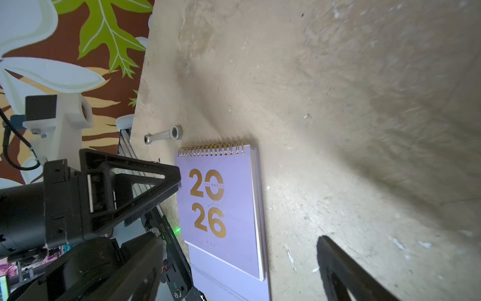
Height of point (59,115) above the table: 13.6 centimeters.
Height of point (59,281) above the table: 14.7 centimeters.
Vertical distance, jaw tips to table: 8.4 centimeters.
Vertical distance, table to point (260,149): 0.0 centimeters.
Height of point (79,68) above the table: 8.8 centimeters.
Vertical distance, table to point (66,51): 10.6 centimeters.
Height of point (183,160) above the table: 1.5 centimeters.
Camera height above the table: 15.3 centimeters.
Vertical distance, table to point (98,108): 5.4 centimeters.
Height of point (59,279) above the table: 14.7 centimeters.
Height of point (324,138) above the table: 0.0 centimeters.
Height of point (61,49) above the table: 11.3 centimeters.
